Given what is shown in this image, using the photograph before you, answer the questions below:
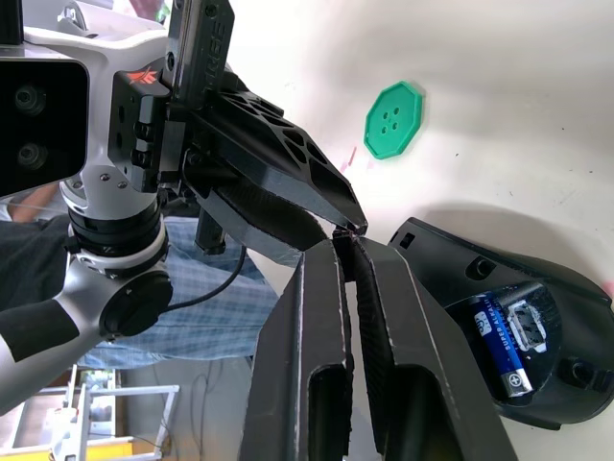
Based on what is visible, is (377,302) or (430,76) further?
(430,76)

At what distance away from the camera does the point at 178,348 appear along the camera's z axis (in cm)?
79.1

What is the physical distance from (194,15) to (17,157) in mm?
71

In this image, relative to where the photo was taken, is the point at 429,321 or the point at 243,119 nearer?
the point at 429,321

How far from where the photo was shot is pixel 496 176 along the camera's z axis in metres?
0.18

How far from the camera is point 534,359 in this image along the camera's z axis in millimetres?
127

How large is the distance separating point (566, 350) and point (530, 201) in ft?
0.22

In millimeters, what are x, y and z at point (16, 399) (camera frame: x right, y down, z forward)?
(-210, 125, 269)

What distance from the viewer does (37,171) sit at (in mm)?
123

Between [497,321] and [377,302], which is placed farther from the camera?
[497,321]

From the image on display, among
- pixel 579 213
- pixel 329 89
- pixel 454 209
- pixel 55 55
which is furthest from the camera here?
pixel 329 89

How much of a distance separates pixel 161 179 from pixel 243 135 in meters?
0.04

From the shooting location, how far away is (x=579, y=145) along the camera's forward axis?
0.15 metres

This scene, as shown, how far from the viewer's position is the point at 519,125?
17.1 cm

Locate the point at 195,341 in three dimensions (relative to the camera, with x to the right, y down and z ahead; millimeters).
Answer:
(-238, 244, 800)

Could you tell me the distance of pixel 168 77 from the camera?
131 millimetres

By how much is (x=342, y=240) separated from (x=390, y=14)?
0.23 meters

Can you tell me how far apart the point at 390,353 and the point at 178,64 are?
0.11 m

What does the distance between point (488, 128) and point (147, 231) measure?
0.23 m

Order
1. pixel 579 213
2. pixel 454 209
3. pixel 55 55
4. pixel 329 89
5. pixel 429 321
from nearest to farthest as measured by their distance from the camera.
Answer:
pixel 429 321
pixel 55 55
pixel 579 213
pixel 454 209
pixel 329 89

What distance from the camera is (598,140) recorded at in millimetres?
144

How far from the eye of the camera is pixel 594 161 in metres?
0.14

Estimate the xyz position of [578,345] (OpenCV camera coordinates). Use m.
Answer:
(0.089, 0.039, 0.122)
